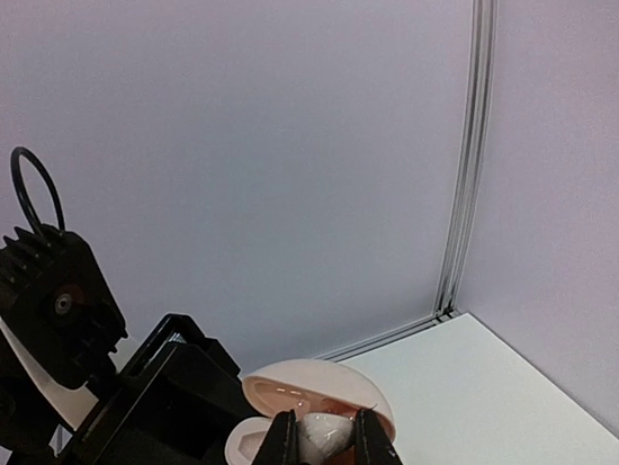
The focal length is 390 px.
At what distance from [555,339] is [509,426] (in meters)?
0.171

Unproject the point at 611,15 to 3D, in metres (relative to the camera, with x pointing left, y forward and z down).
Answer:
(-0.403, 0.343, -0.292)

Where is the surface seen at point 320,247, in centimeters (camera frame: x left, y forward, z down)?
(-1.7, 61.2, 2.3)

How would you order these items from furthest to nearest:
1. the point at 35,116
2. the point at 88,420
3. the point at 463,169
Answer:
the point at 463,169, the point at 35,116, the point at 88,420

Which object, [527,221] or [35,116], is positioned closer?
[35,116]

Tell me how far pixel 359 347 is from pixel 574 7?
2.282 feet

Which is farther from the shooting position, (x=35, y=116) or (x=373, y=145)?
(x=373, y=145)

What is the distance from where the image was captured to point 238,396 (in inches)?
5.16

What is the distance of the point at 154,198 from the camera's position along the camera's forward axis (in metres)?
0.472

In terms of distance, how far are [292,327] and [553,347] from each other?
46.0 centimetres

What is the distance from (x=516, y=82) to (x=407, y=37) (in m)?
0.196

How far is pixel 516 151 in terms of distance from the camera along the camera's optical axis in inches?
22.34

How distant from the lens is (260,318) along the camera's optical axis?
62.1 cm

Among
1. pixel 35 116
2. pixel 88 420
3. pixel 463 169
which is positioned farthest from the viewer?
pixel 463 169

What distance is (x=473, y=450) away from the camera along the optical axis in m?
0.452

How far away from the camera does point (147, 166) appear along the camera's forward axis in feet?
1.483

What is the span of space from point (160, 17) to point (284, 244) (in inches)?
14.40

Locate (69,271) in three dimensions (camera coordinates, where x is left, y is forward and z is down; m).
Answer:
(0.074, 0.101, 0.012)

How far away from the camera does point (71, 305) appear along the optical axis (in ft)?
0.342

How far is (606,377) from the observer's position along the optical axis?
44.3 centimetres

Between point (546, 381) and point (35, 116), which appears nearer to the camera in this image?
point (35, 116)

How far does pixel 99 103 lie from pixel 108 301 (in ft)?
1.232

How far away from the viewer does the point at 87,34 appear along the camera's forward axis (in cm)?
35.5
